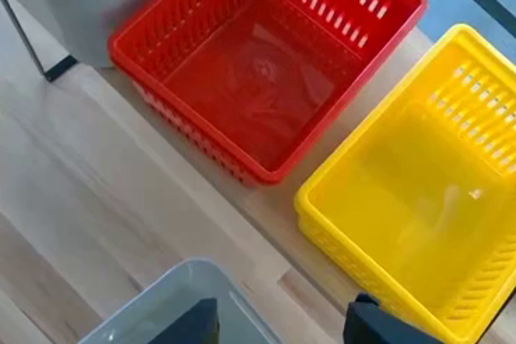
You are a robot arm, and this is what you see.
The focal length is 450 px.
Operator: Moving the red basket located at <248, 58> horizontally to reach the yellow basket located at <434, 203>: right or left?
Robot: right
Operator: In the image, which vertical direction moves the gripper toward the red basket located at <248, 58>?
Robot: up
Operator: Looking at the frame, which way is the yellow basket located at <434, 203> from the red basket located at <248, 58>, up or down?
Robot: down
Operator: Is 10 inches forward too far, in the sense that the gripper's fingertips would go past the yellow basket located at <434, 203>? Return a boolean.
Robot: true
